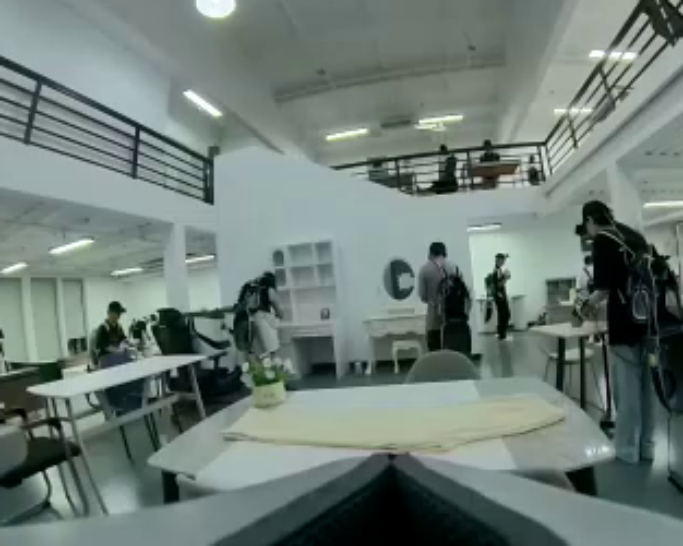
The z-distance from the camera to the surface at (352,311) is 472.9 centimeters.
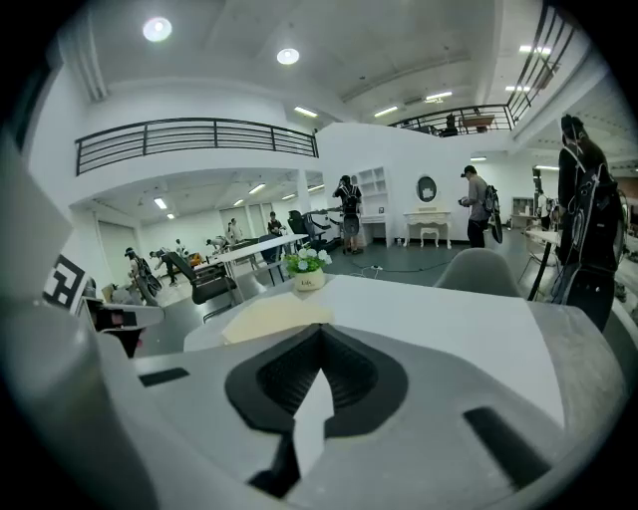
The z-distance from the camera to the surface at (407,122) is 375.8 centimeters.
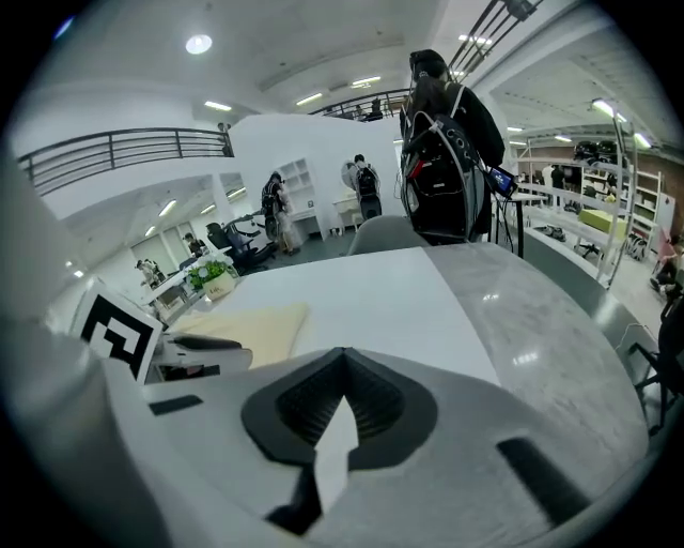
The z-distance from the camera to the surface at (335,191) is 353.7 centimeters.
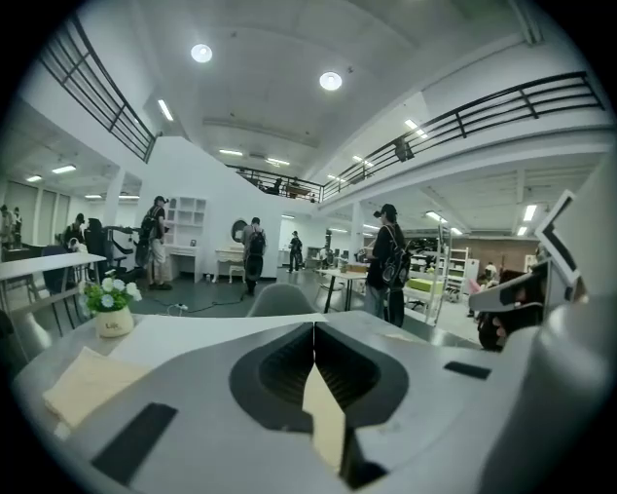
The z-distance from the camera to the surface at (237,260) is 324.0 centimeters.
